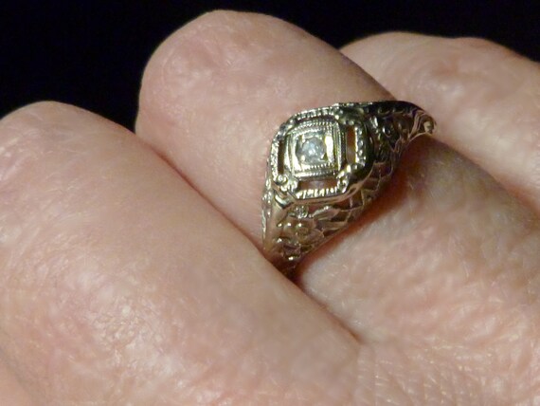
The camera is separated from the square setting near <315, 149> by 11.3cm.
